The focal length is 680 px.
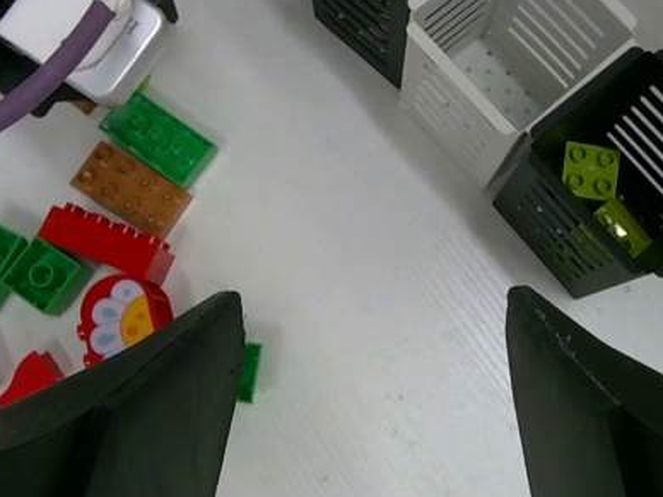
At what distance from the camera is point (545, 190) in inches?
11.83

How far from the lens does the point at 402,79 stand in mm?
367

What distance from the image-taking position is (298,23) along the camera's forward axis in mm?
421

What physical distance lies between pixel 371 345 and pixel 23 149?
0.782 ft

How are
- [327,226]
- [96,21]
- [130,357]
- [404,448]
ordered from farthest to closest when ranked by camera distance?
[327,226] → [404,448] → [96,21] → [130,357]

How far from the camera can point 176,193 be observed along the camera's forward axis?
395 mm

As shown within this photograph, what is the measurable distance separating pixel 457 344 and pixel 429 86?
0.144 meters

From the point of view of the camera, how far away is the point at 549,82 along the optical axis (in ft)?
1.263

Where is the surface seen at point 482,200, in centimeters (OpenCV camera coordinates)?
(8.9, -2.8, 39.1)

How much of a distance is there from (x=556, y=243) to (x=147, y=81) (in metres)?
0.260

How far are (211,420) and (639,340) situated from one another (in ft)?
1.032

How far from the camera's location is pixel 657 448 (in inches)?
2.47

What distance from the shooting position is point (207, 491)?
4.90 inches

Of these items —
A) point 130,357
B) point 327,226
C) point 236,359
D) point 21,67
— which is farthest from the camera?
point 327,226

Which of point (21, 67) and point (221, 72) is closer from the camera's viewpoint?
point (21, 67)

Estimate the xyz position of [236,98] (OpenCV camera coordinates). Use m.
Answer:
(-0.057, -0.092, 0.414)

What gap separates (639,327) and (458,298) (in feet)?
0.344

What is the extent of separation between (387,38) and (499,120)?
0.304ft

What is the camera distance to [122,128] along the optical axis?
405mm

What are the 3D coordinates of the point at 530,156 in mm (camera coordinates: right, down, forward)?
(87, -40, 286)

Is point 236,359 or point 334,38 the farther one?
point 334,38

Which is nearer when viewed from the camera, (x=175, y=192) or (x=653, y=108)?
(x=653, y=108)

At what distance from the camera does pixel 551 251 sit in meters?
0.354
